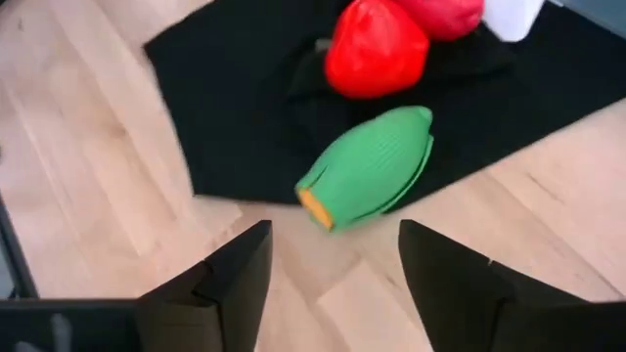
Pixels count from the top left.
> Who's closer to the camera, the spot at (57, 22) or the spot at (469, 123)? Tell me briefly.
Should be the spot at (469, 123).
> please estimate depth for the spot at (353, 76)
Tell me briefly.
The depth is 0.180 m.
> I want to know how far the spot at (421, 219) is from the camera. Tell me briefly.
Close to 0.197 m.
